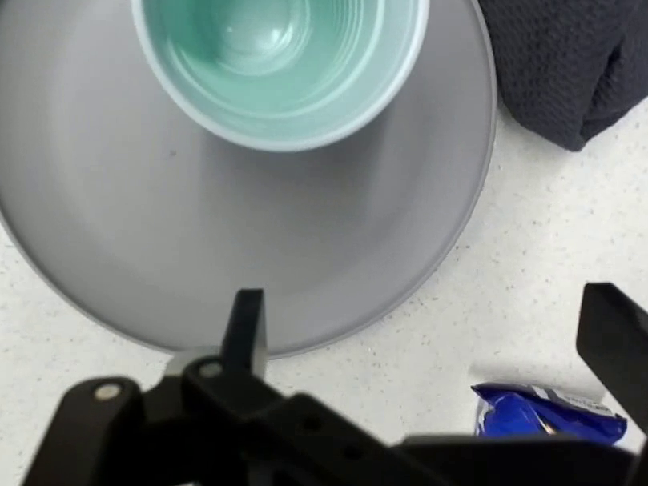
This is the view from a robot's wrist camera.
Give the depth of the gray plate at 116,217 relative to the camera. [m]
0.311 m.
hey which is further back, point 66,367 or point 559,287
point 559,287
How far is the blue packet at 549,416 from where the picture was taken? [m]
0.380 m or so.
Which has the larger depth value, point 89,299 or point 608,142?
Looks like point 608,142.
